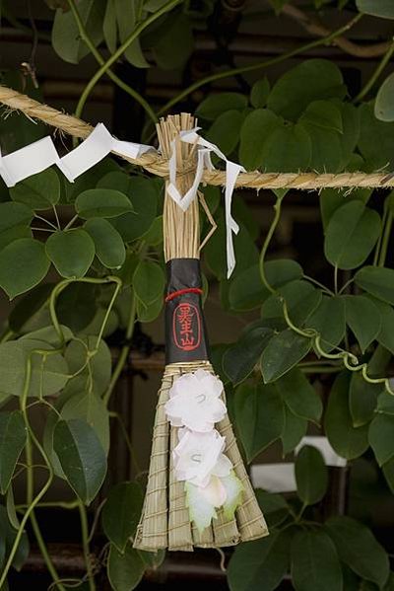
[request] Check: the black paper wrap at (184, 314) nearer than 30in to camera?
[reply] No
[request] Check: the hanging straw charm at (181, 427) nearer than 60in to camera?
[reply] Yes
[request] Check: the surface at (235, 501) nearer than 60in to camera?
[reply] Yes
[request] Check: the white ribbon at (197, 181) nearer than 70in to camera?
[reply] Yes
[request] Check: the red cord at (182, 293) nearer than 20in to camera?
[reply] No
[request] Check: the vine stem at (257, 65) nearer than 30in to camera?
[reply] No
